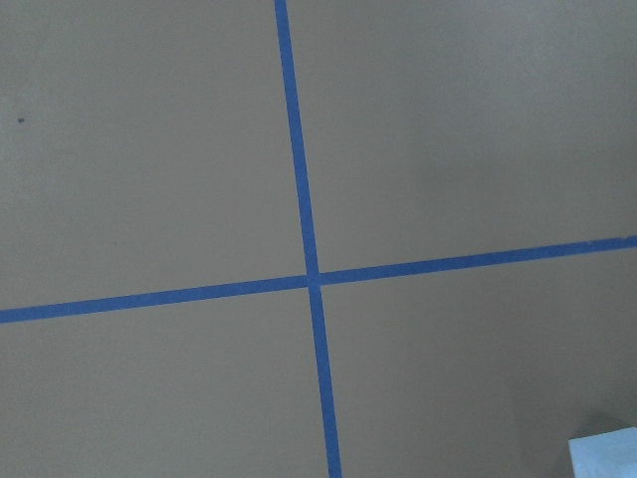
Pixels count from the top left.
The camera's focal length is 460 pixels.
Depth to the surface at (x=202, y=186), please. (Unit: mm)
392 millimeters, roughly.
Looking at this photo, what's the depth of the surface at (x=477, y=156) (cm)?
Maybe 41.7 centimeters.
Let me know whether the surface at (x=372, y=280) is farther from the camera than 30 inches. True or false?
false
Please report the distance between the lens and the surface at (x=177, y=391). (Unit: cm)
About 37.4 centimeters from the camera.
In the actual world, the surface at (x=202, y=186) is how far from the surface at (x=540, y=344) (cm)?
Estimated: 32.4 centimeters.
